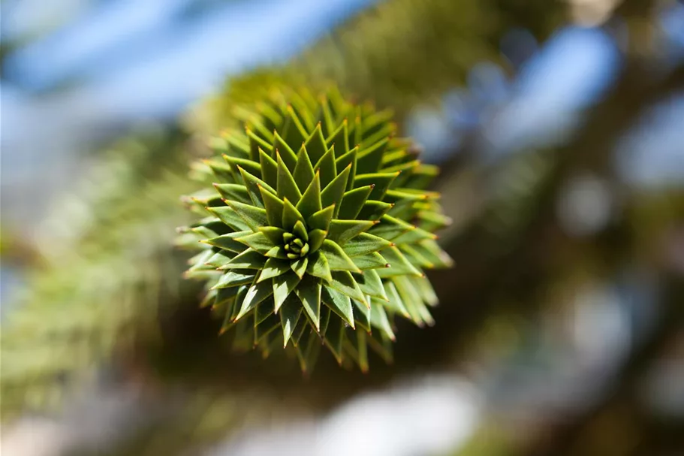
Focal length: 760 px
Is the leaf rosette at (314, 229)'s width bigger than 10 centimetres?
=> No.
distance from camera to the leaf rosette at (314, 229)?
=> 22.0 centimetres.
